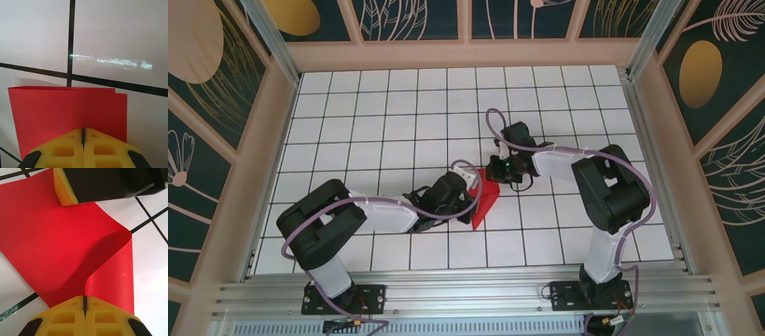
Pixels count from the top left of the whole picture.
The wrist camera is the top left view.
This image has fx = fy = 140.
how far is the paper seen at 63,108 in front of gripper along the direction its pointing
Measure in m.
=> Still 0.012 metres.
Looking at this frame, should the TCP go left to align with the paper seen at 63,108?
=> Yes.
